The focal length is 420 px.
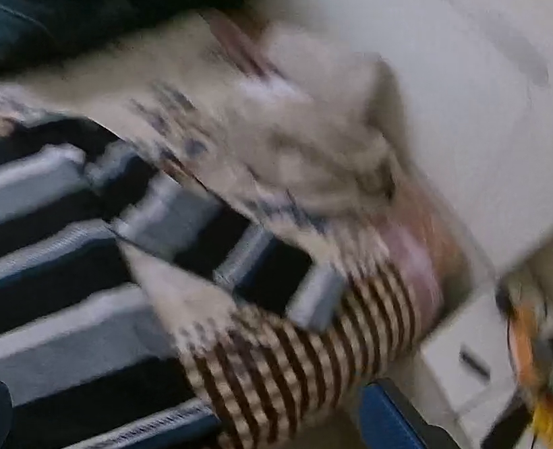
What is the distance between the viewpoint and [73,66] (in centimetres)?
69.5

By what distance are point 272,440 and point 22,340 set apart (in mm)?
348

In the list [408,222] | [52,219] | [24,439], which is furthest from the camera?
[408,222]

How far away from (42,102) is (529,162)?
853 mm

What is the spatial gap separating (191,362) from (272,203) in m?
0.27

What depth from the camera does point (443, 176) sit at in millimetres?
768

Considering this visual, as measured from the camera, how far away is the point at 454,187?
2.479 feet

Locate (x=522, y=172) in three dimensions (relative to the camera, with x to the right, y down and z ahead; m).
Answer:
(0.436, -0.098, 0.634)

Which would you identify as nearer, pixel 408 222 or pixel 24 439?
pixel 24 439

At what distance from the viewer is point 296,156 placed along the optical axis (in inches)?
25.19

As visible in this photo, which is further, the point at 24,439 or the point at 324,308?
the point at 324,308

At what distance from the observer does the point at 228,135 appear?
2.227 ft

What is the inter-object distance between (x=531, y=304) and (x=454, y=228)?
26.6 cm

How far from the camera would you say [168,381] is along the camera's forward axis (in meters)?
0.46

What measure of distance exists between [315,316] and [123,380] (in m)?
0.26

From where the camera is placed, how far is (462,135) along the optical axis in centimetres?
70.9

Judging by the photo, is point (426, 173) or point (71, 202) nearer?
point (71, 202)

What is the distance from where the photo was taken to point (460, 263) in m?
0.78

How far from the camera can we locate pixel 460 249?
73.4 cm

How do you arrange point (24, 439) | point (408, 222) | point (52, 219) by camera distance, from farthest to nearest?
point (408, 222)
point (52, 219)
point (24, 439)

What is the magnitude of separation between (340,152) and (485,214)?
322 millimetres

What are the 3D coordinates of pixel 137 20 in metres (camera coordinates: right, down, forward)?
(-0.259, -0.419, 0.738)

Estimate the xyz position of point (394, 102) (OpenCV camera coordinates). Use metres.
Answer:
(0.245, -0.245, 0.800)
